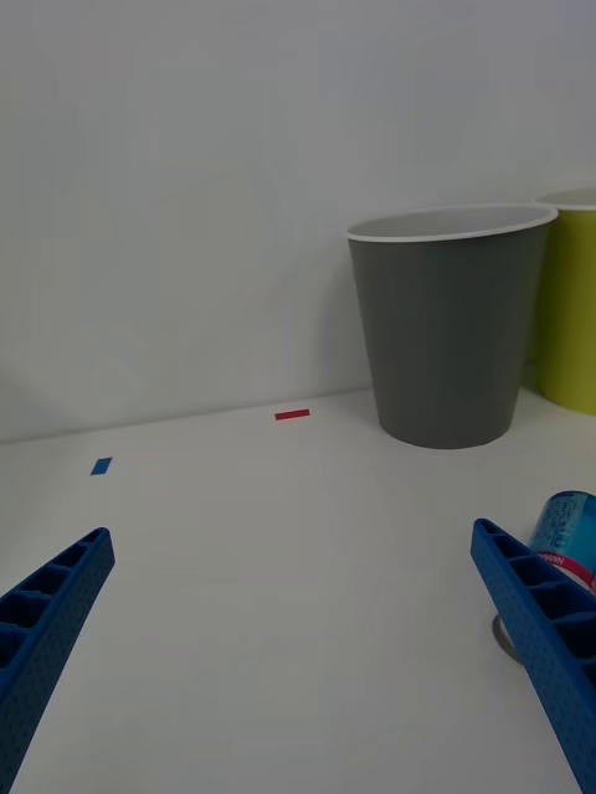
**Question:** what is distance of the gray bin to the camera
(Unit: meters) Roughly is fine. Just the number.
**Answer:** 0.46

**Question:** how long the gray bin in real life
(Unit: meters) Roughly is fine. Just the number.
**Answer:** 0.28

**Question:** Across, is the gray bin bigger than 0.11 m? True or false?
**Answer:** True.

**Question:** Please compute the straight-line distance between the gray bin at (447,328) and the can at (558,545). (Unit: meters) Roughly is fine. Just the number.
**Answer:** 0.22

